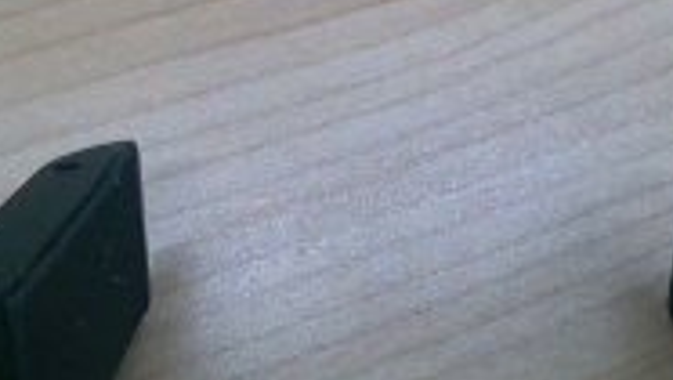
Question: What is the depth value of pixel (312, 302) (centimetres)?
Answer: It's about 11.0 centimetres away.

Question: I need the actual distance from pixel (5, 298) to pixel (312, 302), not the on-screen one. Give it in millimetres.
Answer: It comes to 55 millimetres.

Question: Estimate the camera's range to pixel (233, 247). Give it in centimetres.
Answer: It's roughly 11.4 centimetres from the lens.

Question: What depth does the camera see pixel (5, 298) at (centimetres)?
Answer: 6.1 centimetres, roughly.

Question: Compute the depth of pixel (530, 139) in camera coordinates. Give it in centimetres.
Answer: 12.2 centimetres from the camera.

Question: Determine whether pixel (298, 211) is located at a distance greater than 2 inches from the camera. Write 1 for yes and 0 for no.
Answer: 1

